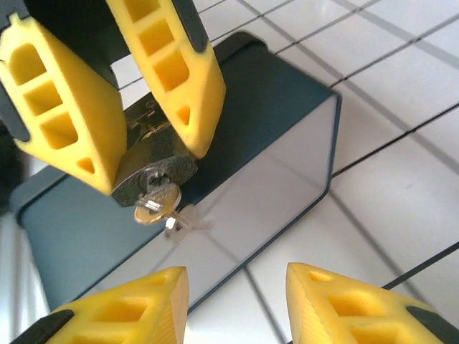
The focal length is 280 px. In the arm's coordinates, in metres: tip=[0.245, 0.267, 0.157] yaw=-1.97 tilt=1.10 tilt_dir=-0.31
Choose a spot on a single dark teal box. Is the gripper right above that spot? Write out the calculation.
Single dark teal box: pixel (280, 107)
Where the gripper would land: (270, 335)
Error right in the image ≈ 0.025 m
Error up in the image ≈ 0.088 m
Image right, in the arm's axes = (cos(yaw), sin(yaw)) = (cos(-1.97), sin(-1.97)) = (-0.389, -0.921)
Image up, in the arm's axes = (-sin(yaw), cos(yaw)) = (0.921, -0.389)
Move = error right · image right + error up · image up = 0.025 · (-0.389, -0.921) + 0.088 · (0.921, -0.389) = (0.071, -0.057) m
New position = tip + move = (0.245, 0.267) + (0.071, -0.057) = (0.316, 0.210) m
Length of the move = √(0.071² + (-0.057)²) = 0.091 m
Lined up (within 0.02 m)? 0.091 ≥ 0.02, so no
